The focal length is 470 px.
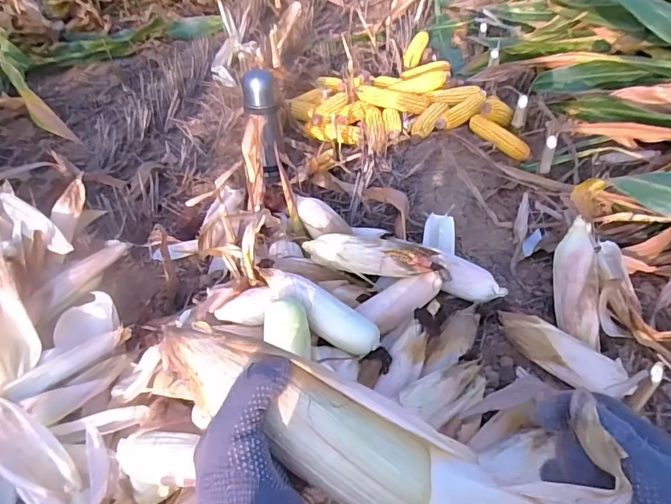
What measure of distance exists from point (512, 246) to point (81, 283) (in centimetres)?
93.1

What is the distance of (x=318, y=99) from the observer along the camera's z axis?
154.4 cm

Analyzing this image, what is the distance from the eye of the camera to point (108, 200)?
3.750 ft

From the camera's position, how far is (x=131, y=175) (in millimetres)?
1340

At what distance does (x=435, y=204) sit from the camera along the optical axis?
1104 millimetres

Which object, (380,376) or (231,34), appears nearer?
(380,376)

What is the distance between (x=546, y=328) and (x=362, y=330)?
0.318m

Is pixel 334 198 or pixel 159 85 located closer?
pixel 334 198

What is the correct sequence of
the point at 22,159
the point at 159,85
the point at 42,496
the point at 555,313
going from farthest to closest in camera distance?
the point at 159,85 > the point at 22,159 > the point at 555,313 > the point at 42,496

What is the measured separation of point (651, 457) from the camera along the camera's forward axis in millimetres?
241

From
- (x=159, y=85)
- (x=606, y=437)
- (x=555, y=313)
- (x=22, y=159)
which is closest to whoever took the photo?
(x=606, y=437)

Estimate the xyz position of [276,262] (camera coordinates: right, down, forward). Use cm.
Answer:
(-10.8, 1.9, 85.1)

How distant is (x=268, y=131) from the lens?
49.94 inches

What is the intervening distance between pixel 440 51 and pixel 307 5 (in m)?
0.804

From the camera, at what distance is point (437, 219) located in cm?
100.5

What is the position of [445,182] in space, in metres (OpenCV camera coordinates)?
(0.275, -0.174, 1.167)

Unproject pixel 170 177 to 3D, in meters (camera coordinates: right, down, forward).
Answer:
(-0.451, -0.203, 1.271)

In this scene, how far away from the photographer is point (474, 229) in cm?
107.0

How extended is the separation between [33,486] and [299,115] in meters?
1.182

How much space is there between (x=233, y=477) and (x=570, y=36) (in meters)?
1.855

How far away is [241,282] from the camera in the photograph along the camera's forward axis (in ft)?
2.883

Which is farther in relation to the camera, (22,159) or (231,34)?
(231,34)

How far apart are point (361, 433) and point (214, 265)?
2.672ft
